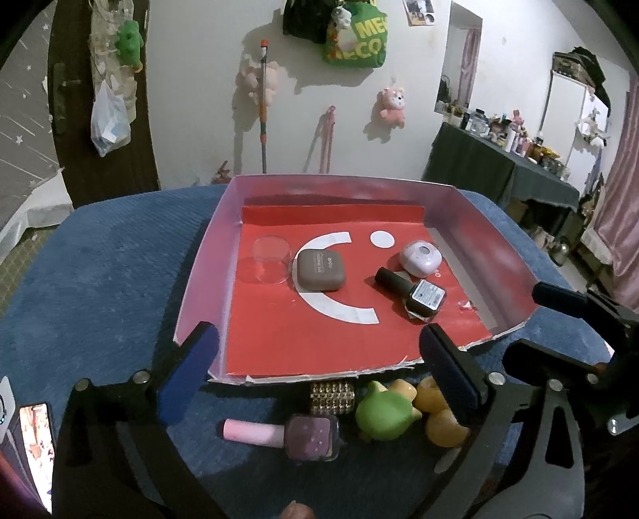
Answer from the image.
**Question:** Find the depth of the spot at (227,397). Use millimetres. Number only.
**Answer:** 156

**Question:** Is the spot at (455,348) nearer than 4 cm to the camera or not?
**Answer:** no

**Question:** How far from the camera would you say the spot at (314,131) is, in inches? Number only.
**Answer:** 51.2

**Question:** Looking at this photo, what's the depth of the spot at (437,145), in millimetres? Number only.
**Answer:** 1425

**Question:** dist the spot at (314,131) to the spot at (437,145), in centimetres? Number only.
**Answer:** 84.4

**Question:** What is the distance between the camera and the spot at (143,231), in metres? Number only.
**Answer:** 0.292

